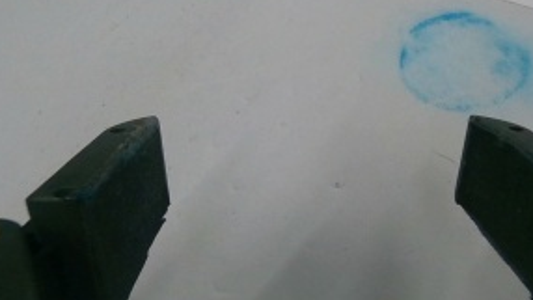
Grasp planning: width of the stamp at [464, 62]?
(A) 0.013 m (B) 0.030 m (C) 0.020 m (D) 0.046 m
(D) 0.046 m
